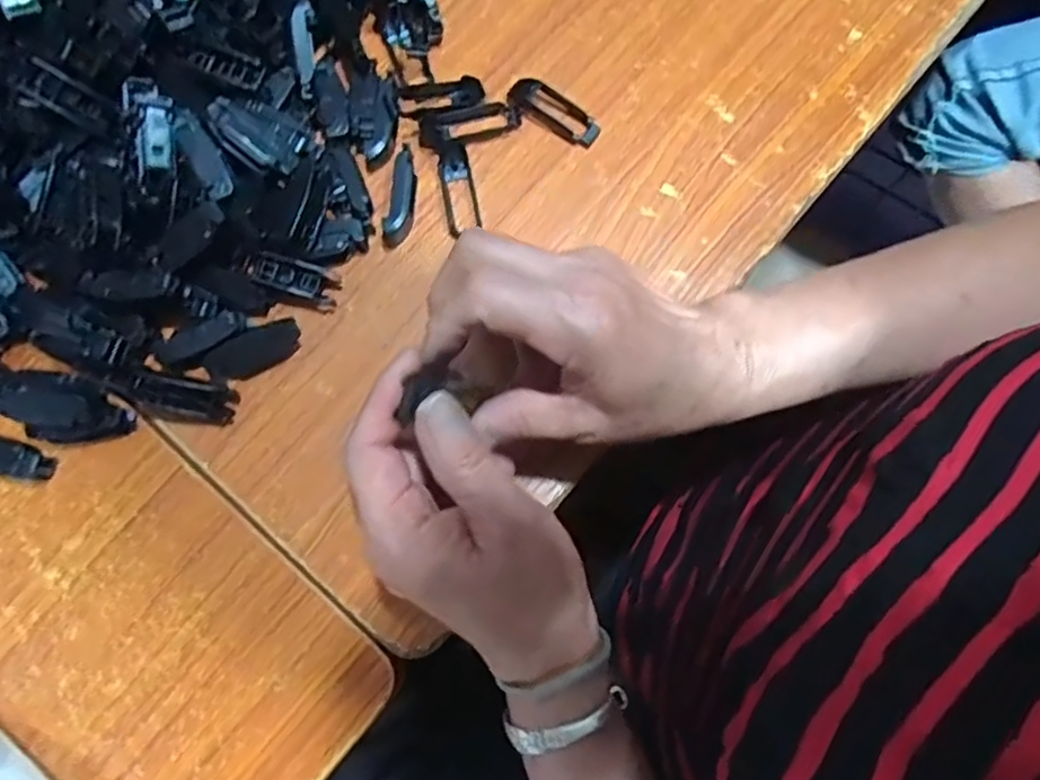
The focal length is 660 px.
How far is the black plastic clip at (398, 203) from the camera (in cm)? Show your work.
Opposite edges: (408, 145), (387, 247)
Real span ≈ 5.8 cm
Span in the image = √((408 - 387)² + (247 - 145)²) = 104 px
Depth = focal length · real span / span in the image = 660 · 5.8 / 104 = 36.8 cm
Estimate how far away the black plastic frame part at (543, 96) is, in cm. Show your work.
Opposite edges: (509, 88), (593, 142)
Real span ≈ 5.7 cm
Span in the image = √((593 - 509)² + (142 - 88)²) = 100 px
Depth = focal length · real span / span in the image = 660 · 5.7 / 100 = 37.6 cm
